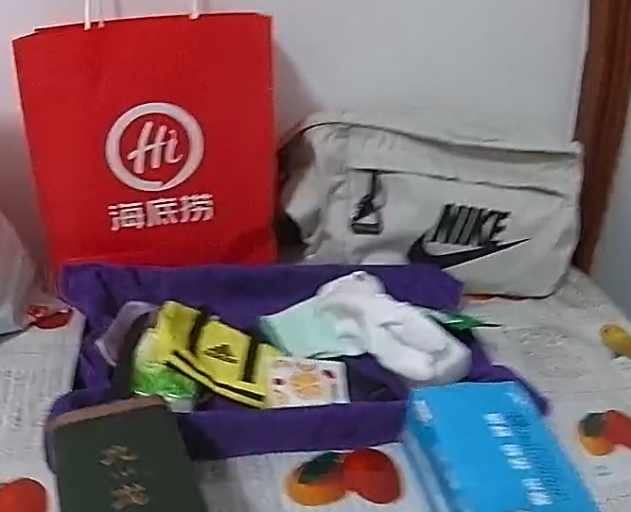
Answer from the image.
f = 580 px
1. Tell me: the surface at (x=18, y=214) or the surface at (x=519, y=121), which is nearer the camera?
the surface at (x=18, y=214)
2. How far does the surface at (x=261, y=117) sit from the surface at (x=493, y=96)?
~0.368 m
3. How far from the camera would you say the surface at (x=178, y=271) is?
~0.541 m
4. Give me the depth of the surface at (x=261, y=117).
~0.531 m
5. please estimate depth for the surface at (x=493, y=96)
~0.743 m
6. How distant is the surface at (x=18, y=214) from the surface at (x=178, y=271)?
~0.212 m
